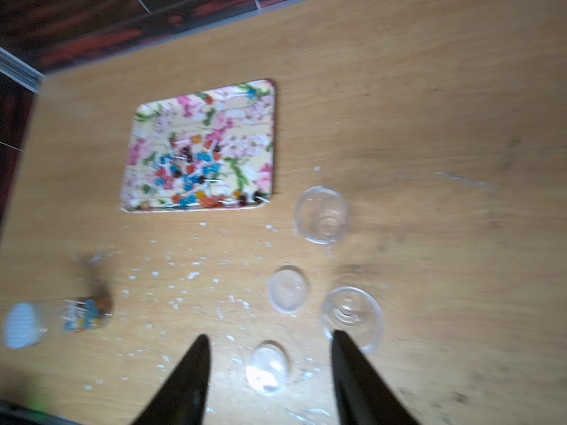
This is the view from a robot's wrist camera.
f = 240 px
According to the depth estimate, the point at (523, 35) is 33.4 cm from the camera.
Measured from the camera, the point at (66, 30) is 50.5 cm away.
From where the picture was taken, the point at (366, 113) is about 36.4 cm away.
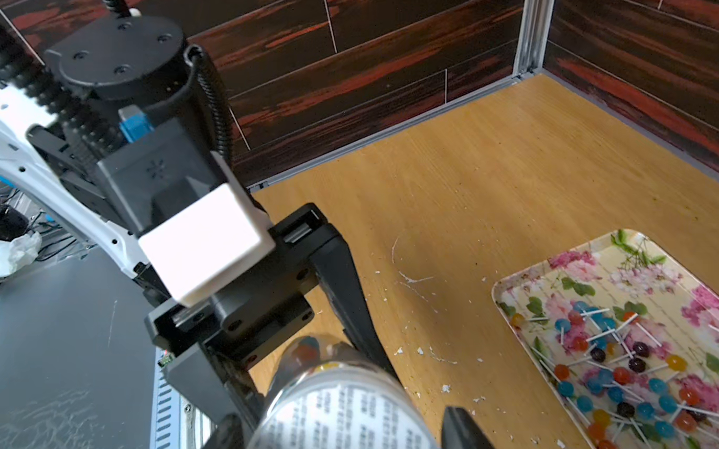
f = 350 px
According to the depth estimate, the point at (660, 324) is 41.9 cm from the camera.
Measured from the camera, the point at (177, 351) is 16.6 cm away.
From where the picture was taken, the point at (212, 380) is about 15.2 cm away.
